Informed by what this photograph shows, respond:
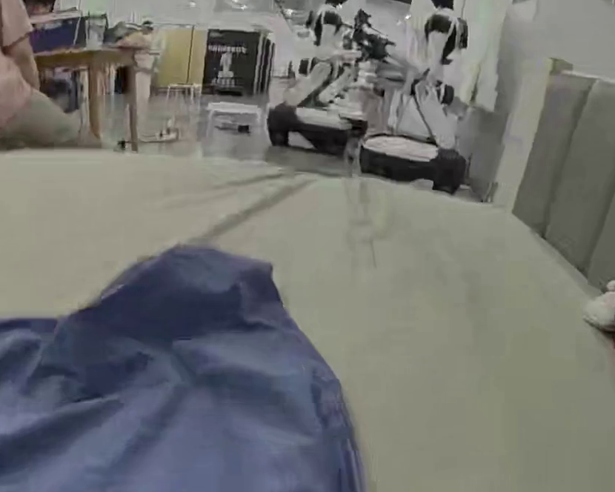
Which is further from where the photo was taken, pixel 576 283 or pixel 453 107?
pixel 453 107

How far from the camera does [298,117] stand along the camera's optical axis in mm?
3483

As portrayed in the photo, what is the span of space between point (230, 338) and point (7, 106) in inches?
56.26

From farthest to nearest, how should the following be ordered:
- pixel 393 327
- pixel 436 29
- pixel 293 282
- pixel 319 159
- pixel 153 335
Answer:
pixel 319 159
pixel 436 29
pixel 293 282
pixel 393 327
pixel 153 335

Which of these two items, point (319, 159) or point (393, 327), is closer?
point (393, 327)

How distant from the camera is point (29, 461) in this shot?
0.562 ft

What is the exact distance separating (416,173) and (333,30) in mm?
1465

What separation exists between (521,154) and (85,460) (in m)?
3.043

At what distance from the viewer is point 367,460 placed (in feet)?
0.725

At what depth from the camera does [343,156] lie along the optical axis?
3.582m

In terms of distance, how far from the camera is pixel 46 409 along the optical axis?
0.202 m

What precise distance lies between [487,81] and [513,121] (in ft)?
2.014

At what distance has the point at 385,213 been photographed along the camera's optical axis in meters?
0.679

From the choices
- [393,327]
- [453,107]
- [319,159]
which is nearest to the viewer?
[393,327]

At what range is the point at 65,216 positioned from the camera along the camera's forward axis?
0.491 meters

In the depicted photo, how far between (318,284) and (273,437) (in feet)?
0.695

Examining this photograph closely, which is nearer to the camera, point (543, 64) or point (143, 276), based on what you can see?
point (143, 276)

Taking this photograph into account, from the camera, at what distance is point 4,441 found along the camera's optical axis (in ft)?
0.563

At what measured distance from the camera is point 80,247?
417 millimetres

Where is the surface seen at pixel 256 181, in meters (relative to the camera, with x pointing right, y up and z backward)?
(-0.085, 0.112, -0.724)

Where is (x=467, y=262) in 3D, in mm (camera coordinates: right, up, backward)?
(214, -15, -545)

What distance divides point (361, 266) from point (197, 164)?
0.466 m

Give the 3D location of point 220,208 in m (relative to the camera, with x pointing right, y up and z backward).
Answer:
(-0.118, 0.054, -0.576)
